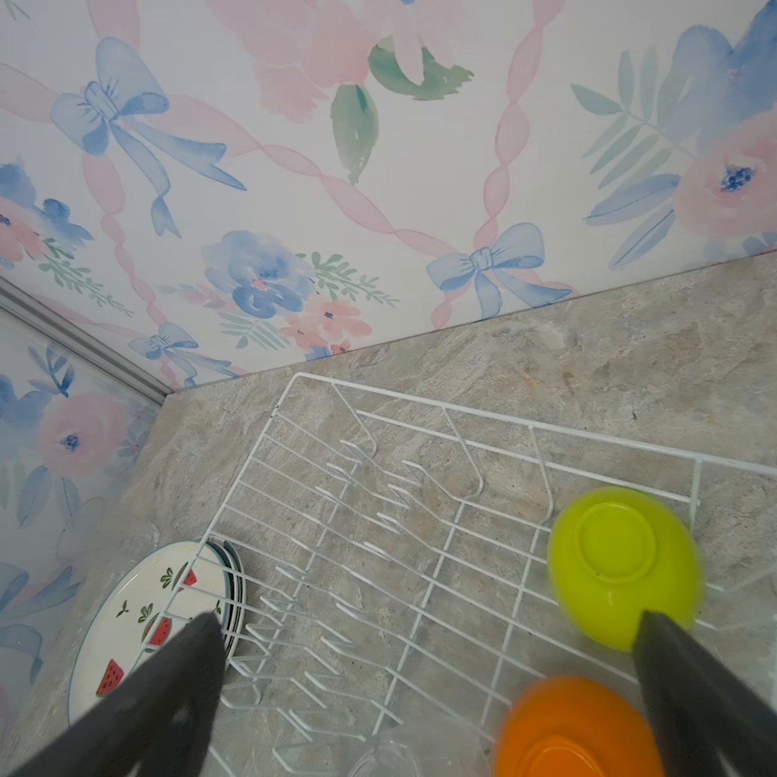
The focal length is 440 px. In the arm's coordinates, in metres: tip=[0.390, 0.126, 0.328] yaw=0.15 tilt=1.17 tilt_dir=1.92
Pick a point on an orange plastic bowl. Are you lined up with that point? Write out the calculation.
Orange plastic bowl: at (573, 732)
Where the gripper would land, going straight down: (590, 711)
Gap right in the picture ≈ -0.011 m
Gap up in the picture ≈ -0.010 m
Picture right, in the arm's axes = (cos(yaw), sin(yaw)) = (cos(0.15), sin(0.15)) = (0.989, 0.149)
Picture up, in the arm's axes = (-sin(yaw), cos(yaw)) = (-0.149, 0.989)
Move = gap right * picture right + gap up * picture up = -0.011 * (0.989, 0.149) + (-0.010) * (-0.149, 0.989) = (-0.009, -0.012) m
Target = tip + move = (0.390, 0.126) + (-0.009, -0.012) = (0.381, 0.114) m
Distance to move = sqrt((-0.009)^2 + (-0.012)^2) = 0.015 m
Lined up (within 0.02 m)? 0.015 < 0.02, so yes
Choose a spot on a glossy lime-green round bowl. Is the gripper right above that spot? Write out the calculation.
Glossy lime-green round bowl: at (625, 562)
Where the gripper would land, going straight down: (590, 711)
Gap right in the picture ≈ 0.043 m
Gap up in the picture ≈ 0.074 m
Picture right, in the arm's axes = (cos(yaw), sin(yaw)) = (cos(0.15), sin(0.15)) = (0.989, 0.149)
Picture up, in the arm's axes = (-sin(yaw), cos(yaw)) = (-0.149, 0.989)
Move = gap right * picture right + gap up * picture up = 0.043 * (0.989, 0.149) + 0.074 * (-0.149, 0.989) = (0.032, 0.080) m
Target = tip + move = (0.390, 0.126) + (0.032, 0.080) = (0.422, 0.206) m
Distance to move = sqrt(0.032^2 + 0.080^2) = 0.086 m
Lined up (within 0.02 m)? 0.086 >= 0.02, so no
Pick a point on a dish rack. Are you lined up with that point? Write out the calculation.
Dish rack: at (392, 506)
Where the gripper would land, going straight down: (590, 711)
Gap right in the picture ≈ -0.185 m
Gap up in the picture ≈ 0.189 m
Picture right, in the arm's axes = (cos(yaw), sin(yaw)) = (cos(0.15), sin(0.15)) = (0.989, 0.149)
Picture up, in the arm's axes = (-sin(yaw), cos(yaw)) = (-0.149, 0.989)
Move = gap right * picture right + gap up * picture up = -0.185 * (0.989, 0.149) + 0.189 * (-0.149, 0.989) = (-0.211, 0.159) m
Target = tip + move = (0.390, 0.126) + (-0.211, 0.159) = (0.179, 0.285) m
Distance to move = sqrt((-0.211)^2 + 0.159^2) = 0.264 m
Lined up (within 0.02 m)? 0.264 >= 0.02, so no
